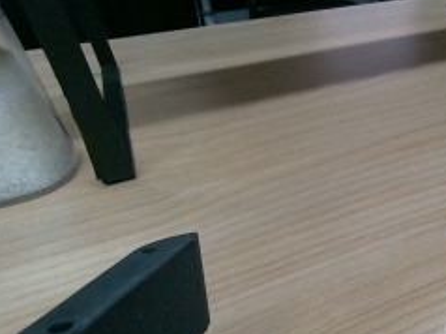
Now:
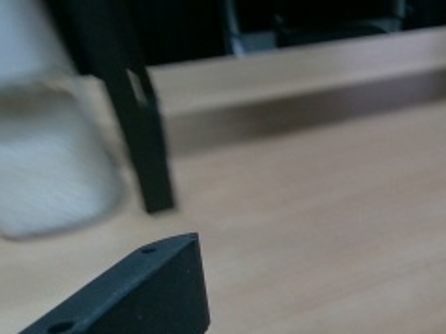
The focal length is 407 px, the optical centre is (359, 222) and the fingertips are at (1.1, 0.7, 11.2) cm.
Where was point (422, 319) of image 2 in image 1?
[399, 282]
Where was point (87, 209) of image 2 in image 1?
[36, 180]
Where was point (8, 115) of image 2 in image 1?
out of view
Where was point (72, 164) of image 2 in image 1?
[17, 131]
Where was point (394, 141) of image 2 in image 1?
[372, 107]
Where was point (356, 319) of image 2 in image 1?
[330, 284]
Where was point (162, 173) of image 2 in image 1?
[122, 143]
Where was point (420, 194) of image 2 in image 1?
[399, 158]
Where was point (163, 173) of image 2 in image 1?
[124, 143]
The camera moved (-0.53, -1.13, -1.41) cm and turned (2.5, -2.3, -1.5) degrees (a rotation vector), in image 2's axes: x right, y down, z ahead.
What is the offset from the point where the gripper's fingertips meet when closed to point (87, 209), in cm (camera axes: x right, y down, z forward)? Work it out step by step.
Same point in image 1: (36, 180)
Lens distortion: small
Without the rotation = (36, 180) rotated by (-2.5, 2.3, 1.5) degrees = (64, 191)
Parallax in x = 64 - 87 = -23 px
Pixels from centre = 64 - 359 = -295 px
Depth = (focal length * move right - pixels from centre * move ahead) / parallax = (407 * (-0.53) - (-295) * (-1.41)) / (-23) = (-215.71 - 415.95) / (-23) = -631.66 / (-23) = 27.5 cm
Right of the camera: about -18.6 cm
Down from the camera: about -0.9 cm
Offset = (right, down, depth) - fingertips = (-18.6, -0.9, 27.5) - (1.1, 0.7, 11.2) = (-19.7, -1.6, 16.3) cm
Is that point where the fingertips would close? no
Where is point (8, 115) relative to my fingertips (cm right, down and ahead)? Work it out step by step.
Same point in image 1: out of view, so can't triangulate
Depth: about 23.0 cm
Right of the camera: about -20.1 cm
Down from the camera: about -6.1 cm
Offset = (right, down, depth) - fingertips = (-20.1, -6.1, 23.0) - (1.1, 0.7, 11.2) = (-21.2, -6.8, 11.8) cm
Is that point where the fingertips would close? no
